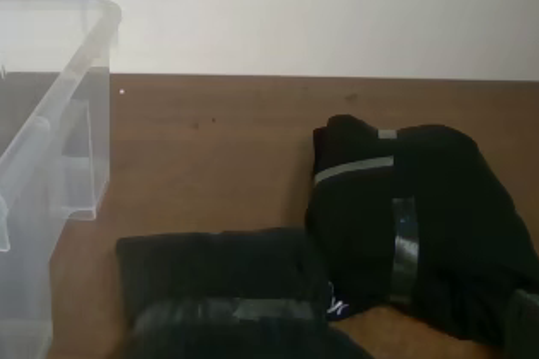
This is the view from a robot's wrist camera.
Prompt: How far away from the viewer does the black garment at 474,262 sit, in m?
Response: 0.292 meters.

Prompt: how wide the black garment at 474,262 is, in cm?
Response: 12.2 centimeters.

